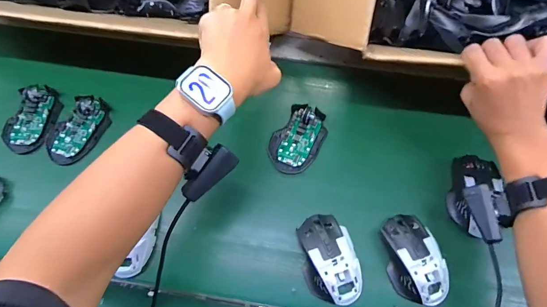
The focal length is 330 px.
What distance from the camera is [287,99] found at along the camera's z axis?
0.587 meters

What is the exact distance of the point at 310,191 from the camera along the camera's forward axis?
606 mm

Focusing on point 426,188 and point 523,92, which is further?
point 426,188

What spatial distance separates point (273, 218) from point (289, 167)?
14.9cm

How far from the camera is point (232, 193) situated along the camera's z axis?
598mm

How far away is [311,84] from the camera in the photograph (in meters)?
0.581

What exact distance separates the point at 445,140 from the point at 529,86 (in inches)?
6.82

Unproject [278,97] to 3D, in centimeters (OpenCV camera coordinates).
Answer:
(0.8, -9.8, 58.2)

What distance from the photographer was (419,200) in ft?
1.844

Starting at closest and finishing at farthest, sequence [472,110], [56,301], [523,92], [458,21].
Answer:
1. [56,301]
2. [523,92]
3. [472,110]
4. [458,21]

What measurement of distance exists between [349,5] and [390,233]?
302 mm

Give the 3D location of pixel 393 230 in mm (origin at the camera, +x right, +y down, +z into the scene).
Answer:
(162, 104, 441)

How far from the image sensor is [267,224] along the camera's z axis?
1.979 feet

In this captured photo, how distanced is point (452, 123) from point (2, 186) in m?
0.684

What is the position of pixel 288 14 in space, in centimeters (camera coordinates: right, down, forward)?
(2.4, -22.4, 53.7)

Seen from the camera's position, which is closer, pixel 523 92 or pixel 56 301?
pixel 56 301

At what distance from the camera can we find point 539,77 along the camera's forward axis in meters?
0.375

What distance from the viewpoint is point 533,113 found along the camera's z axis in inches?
14.83

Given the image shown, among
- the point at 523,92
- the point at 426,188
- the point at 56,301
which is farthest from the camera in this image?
the point at 426,188

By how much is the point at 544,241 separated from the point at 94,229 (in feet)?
1.400

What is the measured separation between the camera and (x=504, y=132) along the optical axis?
388 mm

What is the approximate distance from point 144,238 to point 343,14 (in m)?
0.396

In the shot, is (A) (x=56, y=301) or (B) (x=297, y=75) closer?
(A) (x=56, y=301)
